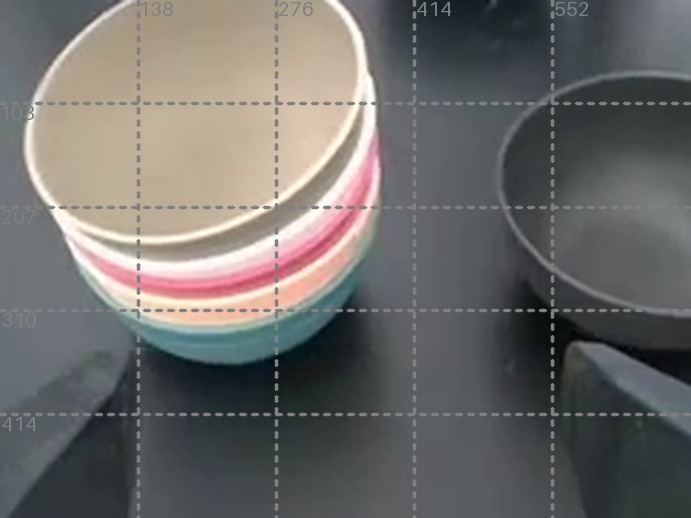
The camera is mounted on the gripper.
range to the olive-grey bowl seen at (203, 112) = 17.4 inches
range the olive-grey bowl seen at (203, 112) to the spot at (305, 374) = 5.5 inches
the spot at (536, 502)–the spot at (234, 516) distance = 5.3 inches
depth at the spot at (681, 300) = 18.3 inches
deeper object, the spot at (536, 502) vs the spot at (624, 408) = the spot at (536, 502)
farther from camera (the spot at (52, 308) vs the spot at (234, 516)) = the spot at (52, 308)
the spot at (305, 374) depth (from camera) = 18.4 inches
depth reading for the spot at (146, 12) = 15.8 inches
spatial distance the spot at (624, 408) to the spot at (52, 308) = 17.7 inches
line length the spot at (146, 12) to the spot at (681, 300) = 11.4 inches
